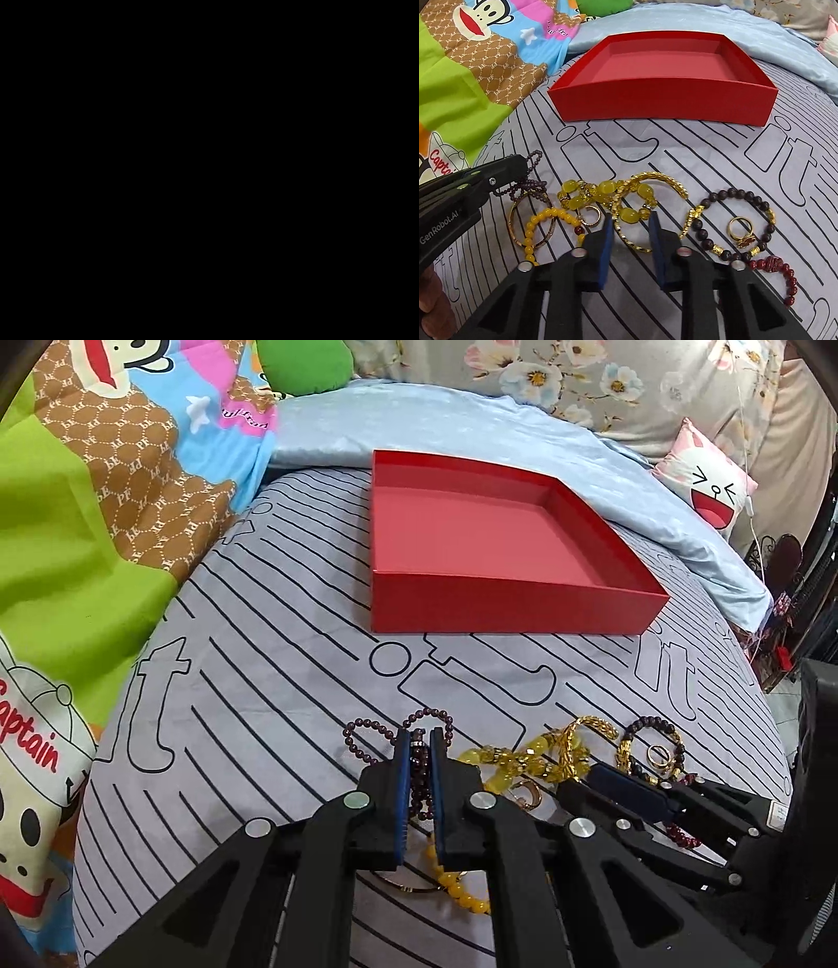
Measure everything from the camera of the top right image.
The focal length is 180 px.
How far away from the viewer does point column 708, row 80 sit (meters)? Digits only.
0.129
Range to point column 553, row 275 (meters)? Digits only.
0.059
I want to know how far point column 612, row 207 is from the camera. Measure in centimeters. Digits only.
13.4
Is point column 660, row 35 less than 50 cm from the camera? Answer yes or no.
Yes.
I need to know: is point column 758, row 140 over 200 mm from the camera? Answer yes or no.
No.
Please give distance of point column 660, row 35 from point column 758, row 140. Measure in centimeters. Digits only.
28.5
